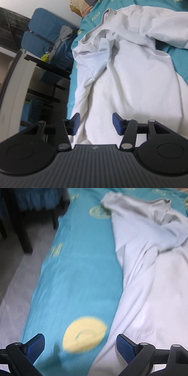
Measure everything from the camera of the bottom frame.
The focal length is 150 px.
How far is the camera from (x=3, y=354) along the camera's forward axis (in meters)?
0.08

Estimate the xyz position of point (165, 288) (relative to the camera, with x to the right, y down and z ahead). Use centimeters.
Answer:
(12.3, 0.9, 23.6)

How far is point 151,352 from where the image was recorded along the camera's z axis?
0.275 ft

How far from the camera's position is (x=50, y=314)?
0.732ft

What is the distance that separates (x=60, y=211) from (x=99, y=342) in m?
1.24

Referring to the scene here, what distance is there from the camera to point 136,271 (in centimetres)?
25.2

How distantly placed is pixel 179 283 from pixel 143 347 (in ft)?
0.68

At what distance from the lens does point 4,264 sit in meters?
0.83

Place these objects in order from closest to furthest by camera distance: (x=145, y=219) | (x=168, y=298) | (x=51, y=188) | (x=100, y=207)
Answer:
(x=168, y=298) < (x=145, y=219) < (x=100, y=207) < (x=51, y=188)

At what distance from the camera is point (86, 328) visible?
208 mm

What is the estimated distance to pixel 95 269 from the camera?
28.1 centimetres

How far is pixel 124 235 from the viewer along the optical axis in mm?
316

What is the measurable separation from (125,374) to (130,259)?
0.23 meters

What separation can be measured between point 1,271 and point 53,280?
722mm

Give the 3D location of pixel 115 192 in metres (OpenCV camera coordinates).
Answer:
(0.095, -0.375, 0.545)

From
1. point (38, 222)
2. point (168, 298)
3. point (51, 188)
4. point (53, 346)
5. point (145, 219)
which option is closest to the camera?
point (53, 346)

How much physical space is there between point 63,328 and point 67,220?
0.34 metres

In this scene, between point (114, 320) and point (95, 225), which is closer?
point (114, 320)

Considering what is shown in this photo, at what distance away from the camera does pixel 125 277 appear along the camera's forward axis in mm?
255

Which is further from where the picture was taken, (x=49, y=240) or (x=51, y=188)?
(x=49, y=240)

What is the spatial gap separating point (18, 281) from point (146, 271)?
723mm

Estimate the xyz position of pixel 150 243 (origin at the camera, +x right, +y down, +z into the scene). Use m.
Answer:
(0.121, -0.084, 0.299)

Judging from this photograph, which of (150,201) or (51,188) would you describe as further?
(51,188)
